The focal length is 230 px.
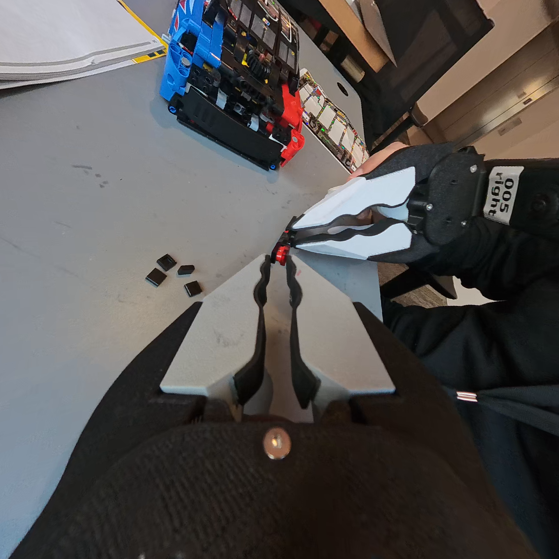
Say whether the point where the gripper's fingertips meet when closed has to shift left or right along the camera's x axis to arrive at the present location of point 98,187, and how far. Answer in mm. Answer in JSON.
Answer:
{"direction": "left", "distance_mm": 104}

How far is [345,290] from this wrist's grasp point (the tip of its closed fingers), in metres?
0.115

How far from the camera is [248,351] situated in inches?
2.94

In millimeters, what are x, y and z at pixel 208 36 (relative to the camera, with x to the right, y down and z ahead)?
(-51, -174, 168)

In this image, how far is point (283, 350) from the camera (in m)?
0.169

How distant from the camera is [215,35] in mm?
175

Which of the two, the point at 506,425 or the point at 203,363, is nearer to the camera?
the point at 203,363

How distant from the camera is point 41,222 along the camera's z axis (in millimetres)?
114

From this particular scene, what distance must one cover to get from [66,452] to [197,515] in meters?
0.089

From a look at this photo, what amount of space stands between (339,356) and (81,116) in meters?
0.202

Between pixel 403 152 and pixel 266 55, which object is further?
pixel 266 55

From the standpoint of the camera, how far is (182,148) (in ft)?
0.601

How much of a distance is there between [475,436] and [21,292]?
0.350m

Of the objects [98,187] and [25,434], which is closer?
[25,434]

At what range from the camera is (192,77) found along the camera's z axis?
0.165 metres

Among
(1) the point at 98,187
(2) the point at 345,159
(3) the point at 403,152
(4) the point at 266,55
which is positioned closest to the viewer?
(1) the point at 98,187

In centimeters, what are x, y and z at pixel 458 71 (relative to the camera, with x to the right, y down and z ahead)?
(321.6, -374.0, 422.2)

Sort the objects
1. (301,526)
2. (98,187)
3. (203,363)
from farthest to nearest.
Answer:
(98,187) > (203,363) > (301,526)

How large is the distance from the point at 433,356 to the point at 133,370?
31.6 centimetres

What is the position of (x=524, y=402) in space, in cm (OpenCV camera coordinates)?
(21.9, 11.0, 21.0)

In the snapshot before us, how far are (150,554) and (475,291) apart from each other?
99.24 inches

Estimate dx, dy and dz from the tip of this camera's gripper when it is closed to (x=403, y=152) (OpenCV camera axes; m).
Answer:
(0.091, -0.078, 0.018)

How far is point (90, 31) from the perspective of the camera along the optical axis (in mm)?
170

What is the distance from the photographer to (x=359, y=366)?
0.230ft

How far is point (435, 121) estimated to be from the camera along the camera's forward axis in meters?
4.910

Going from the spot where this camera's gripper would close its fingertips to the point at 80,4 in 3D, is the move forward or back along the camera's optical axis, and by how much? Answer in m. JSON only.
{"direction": "forward", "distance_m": 0.022}

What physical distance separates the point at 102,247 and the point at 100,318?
0.126ft
